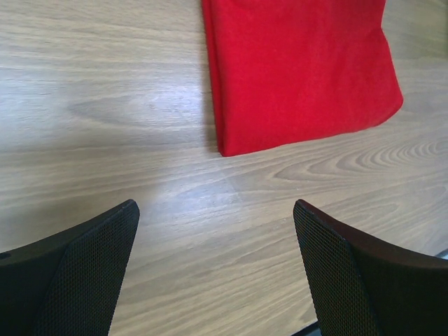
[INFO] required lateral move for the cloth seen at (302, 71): right
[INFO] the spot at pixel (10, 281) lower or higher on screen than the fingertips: lower
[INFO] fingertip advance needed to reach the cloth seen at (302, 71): 13 centimetres
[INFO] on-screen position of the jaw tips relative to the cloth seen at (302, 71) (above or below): below
